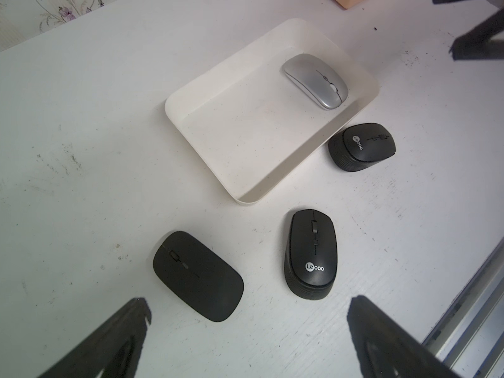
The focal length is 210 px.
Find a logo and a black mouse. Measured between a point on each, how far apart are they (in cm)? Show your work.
Logo: at (311, 267), depth ≈ 23.7 cm
Black mouse: at (201, 279), depth ≈ 23.9 cm
Offset across the image ≈ 12.3 cm
Depth offset = 23.9 − 23.7 = 0.2 cm
Total distance = √(offset across the image² + depth offset²) = √(12.3² + 0.2²) = 12.3 cm
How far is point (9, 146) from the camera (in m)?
0.306
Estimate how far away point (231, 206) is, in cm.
28.7
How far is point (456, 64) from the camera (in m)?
0.383
